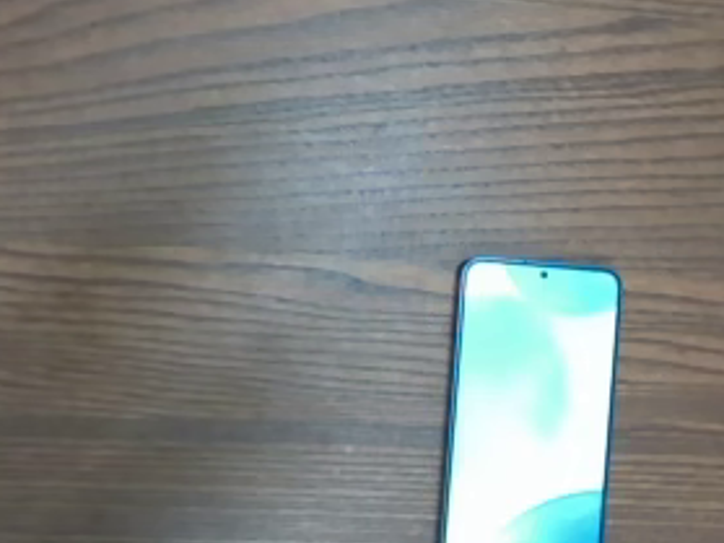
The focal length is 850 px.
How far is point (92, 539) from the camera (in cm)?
35.8
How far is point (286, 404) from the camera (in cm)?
37.0
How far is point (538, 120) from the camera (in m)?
0.387
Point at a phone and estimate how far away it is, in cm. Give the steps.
Pixel: (538, 310)
Edges: (450, 433), (608, 444)
Size in pixels = sqrt((608 - 450)^2 + (444 - 433)^2) = 158 px
True size ≈ 7.3 cm
Distance = focal length * true size / size in pixels = 850 * 7.3 / 158 = 39.3 cm
